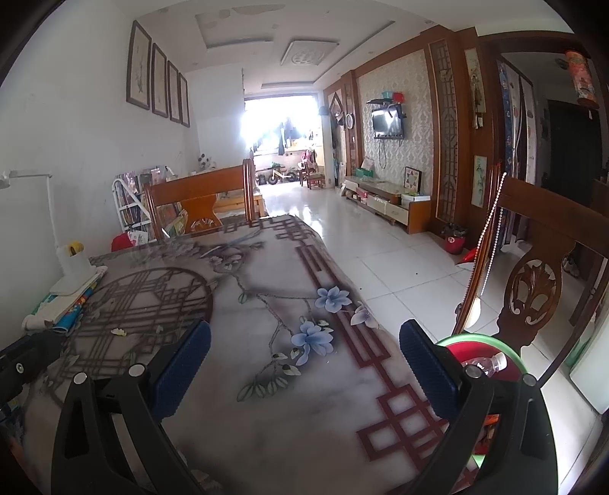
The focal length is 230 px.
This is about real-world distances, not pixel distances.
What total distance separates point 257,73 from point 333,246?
329.0 cm

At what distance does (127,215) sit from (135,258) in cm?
60.9

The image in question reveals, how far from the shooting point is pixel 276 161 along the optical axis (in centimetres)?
499.1

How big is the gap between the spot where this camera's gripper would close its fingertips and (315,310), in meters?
0.221

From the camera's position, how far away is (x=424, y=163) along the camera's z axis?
94.56 inches

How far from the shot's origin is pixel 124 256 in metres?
0.635

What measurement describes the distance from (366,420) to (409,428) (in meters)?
0.045

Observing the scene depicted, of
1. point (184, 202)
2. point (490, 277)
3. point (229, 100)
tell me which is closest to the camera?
point (184, 202)

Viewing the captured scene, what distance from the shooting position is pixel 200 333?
9.7 cm

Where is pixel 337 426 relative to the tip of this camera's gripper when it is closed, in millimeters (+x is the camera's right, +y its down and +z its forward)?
(30, 126, 51)

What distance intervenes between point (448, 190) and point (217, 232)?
2.341 m

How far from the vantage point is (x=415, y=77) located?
6.430 feet

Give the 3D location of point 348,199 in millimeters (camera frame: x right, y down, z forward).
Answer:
(756, -1012, 3976)

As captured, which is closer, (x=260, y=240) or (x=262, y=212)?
(x=260, y=240)

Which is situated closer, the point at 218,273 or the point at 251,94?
the point at 218,273

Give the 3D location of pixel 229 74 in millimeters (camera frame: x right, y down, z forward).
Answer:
(-1117, -2714, 2561)

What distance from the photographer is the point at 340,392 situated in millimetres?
217

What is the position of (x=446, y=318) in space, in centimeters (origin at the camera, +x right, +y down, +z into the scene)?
(89.8, 38.9, 125.8)

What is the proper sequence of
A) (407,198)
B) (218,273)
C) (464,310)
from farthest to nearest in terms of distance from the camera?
(407,198)
(464,310)
(218,273)

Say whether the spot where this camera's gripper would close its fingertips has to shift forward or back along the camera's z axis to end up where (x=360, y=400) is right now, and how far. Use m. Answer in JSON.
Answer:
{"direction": "forward", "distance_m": 0.075}

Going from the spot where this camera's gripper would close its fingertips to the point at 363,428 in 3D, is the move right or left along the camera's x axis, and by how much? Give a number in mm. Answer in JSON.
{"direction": "right", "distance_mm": 55}

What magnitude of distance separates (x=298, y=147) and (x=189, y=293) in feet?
17.067

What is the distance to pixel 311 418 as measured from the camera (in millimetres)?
192

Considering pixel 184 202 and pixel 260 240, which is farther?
pixel 184 202

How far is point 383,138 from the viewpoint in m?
3.083

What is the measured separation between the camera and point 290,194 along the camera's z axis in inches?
183.34

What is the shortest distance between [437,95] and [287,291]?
2633mm
